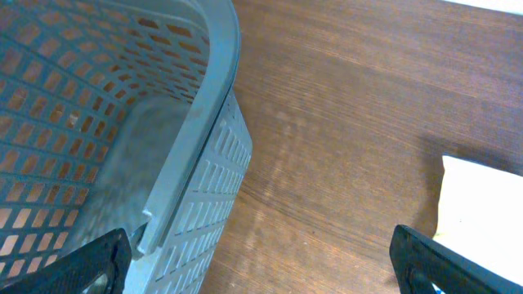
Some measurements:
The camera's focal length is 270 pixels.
Tell me whether the jaws would still fall short of the grey basket seen at x=126, y=144 once pushed 6 inches along their axis. Write 1 for yes and 0 for no.

1

Operator check: the grey basket seen at x=126, y=144 left or right of TCP?

Left

